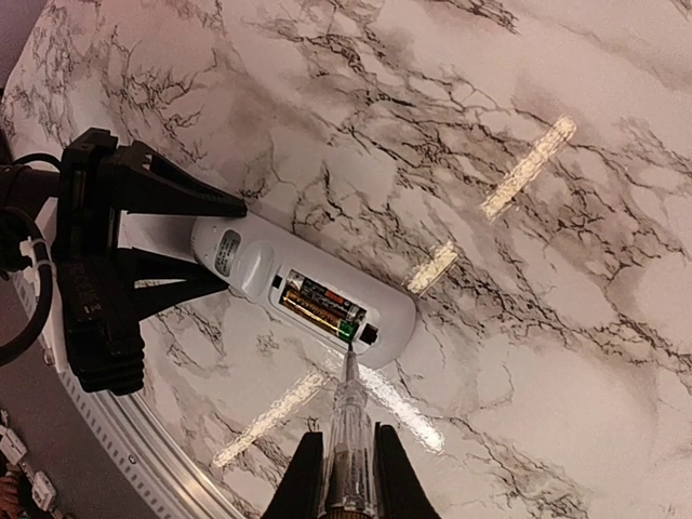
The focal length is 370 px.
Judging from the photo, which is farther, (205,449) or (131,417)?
(131,417)

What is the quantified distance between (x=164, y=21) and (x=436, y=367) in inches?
12.81

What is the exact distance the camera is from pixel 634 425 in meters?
0.15

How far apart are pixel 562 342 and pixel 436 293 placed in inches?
2.95

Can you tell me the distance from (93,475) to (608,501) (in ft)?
1.72

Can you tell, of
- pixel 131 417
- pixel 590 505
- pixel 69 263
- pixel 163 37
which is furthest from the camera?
pixel 131 417

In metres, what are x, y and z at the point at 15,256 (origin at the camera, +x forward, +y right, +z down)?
(0.139, -0.162, 0.000)

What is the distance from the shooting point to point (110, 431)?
0.31m

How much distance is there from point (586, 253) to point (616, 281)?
0.02 metres

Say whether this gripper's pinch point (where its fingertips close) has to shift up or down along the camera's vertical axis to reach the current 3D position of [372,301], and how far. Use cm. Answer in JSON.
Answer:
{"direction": "up", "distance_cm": 2.9}

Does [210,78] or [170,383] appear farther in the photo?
[170,383]

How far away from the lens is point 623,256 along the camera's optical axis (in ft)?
0.50

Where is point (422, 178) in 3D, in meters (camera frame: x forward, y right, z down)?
(0.188, 0.044, -0.040)

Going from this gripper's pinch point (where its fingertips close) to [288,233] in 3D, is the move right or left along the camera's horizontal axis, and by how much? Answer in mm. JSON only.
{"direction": "left", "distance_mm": 30}

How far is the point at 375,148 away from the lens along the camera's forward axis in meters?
0.20

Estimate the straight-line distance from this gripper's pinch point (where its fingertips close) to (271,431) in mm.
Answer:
164

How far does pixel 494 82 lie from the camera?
0.555ft

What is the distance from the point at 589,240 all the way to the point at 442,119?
9.9cm

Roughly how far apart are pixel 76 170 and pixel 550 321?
0.24 m

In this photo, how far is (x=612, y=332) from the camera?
158mm

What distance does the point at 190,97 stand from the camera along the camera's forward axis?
0.773 ft

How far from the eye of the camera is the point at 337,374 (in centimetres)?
21.3

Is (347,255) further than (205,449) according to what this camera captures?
No

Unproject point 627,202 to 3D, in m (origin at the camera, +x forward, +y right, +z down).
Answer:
(0.150, 0.150, -0.028)

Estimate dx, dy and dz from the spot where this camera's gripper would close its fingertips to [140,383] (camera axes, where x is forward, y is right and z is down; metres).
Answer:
(0.021, -0.073, -0.006)

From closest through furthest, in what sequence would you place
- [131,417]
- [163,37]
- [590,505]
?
[590,505] → [163,37] → [131,417]

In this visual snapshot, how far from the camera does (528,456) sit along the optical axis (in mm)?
177
